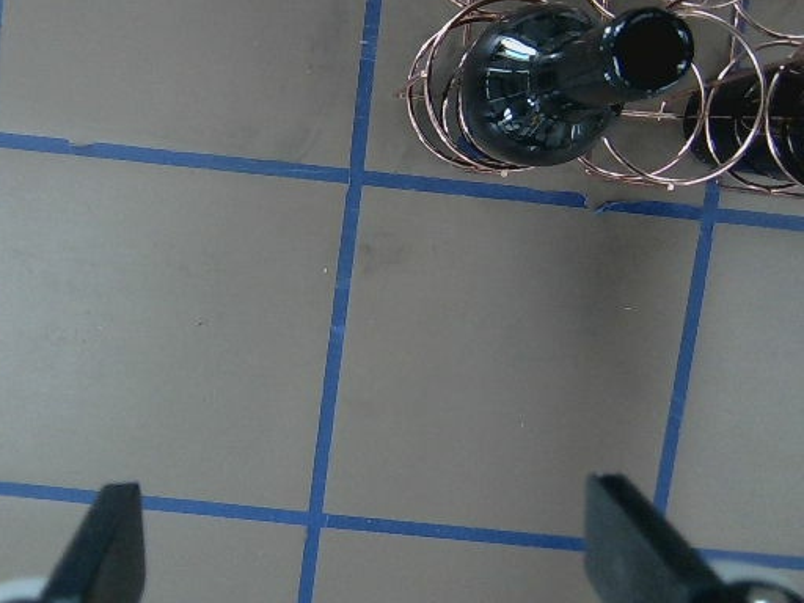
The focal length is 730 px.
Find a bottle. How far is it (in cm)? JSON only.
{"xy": [550, 76], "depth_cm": 28.0}
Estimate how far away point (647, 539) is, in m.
0.119
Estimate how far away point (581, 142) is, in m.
0.310
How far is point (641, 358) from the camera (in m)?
0.495
